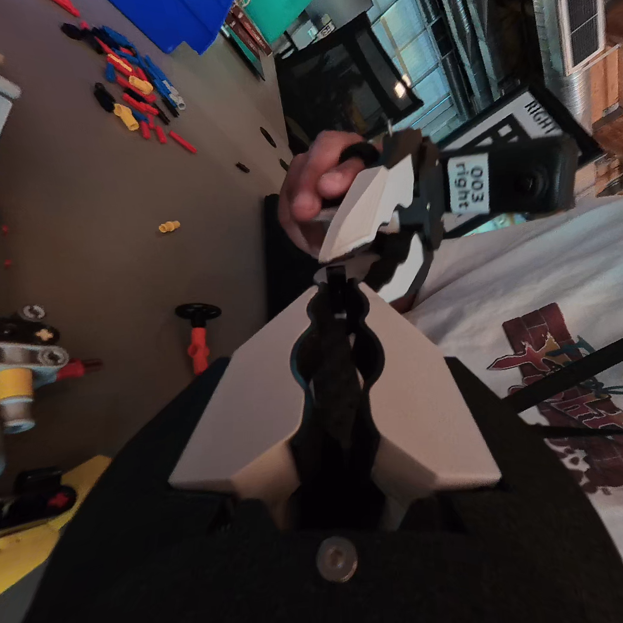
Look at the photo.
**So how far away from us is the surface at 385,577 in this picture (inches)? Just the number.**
1.8

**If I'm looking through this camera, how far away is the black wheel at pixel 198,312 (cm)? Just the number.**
18.5

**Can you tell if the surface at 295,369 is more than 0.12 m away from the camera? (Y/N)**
N.

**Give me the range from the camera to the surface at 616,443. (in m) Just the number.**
0.202

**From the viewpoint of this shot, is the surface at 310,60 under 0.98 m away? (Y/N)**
N.

